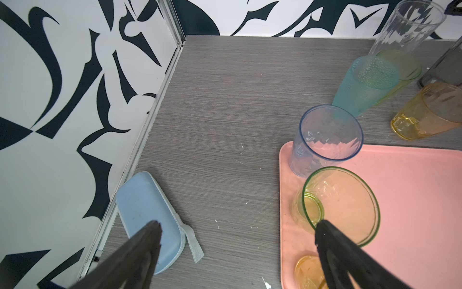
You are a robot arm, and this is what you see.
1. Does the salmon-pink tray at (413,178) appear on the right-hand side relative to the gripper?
yes
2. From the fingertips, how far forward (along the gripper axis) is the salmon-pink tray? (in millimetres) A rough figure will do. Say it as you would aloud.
one hundred eighty-eight millimetres
